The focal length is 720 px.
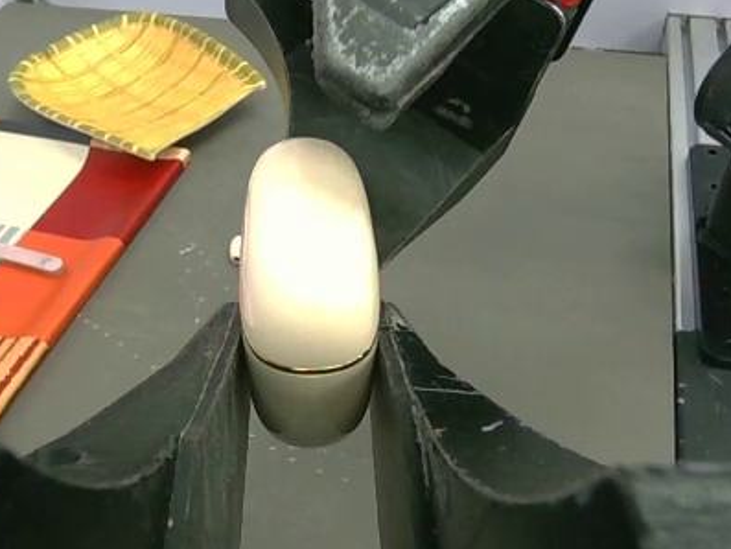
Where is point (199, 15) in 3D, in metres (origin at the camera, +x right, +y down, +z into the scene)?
(-0.190, -0.297, 0.797)

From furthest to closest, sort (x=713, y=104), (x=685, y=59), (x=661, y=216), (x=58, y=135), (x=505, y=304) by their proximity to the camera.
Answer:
(x=685, y=59) → (x=58, y=135) → (x=661, y=216) → (x=505, y=304) → (x=713, y=104)

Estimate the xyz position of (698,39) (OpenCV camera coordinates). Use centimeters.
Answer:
(29.8, -21.1, 65.5)

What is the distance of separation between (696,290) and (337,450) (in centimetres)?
23.5

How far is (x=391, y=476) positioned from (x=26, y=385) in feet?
1.236

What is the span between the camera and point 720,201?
444mm

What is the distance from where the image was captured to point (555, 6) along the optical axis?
0.536 ft

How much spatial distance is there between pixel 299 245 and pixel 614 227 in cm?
42.6

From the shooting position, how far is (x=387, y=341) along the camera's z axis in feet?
0.403

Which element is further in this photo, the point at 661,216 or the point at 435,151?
the point at 661,216

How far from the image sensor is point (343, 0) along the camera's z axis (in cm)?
10.1

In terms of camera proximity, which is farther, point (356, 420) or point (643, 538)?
point (356, 420)

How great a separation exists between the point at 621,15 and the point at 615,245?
329 millimetres

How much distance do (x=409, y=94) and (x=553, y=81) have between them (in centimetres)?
56.2

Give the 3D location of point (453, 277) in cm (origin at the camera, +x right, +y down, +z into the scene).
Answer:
(5.6, 0.1, 46.8)

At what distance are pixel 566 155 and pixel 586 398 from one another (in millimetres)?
217

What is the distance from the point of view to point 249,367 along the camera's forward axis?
0.387ft

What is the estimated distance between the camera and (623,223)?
497 mm

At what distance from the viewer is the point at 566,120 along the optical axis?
1.907 feet

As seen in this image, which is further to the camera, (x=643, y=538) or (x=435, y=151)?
(x=435, y=151)

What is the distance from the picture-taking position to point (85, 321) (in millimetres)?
448

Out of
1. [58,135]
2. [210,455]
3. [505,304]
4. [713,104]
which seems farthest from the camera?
[58,135]

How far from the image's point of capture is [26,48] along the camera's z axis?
706mm
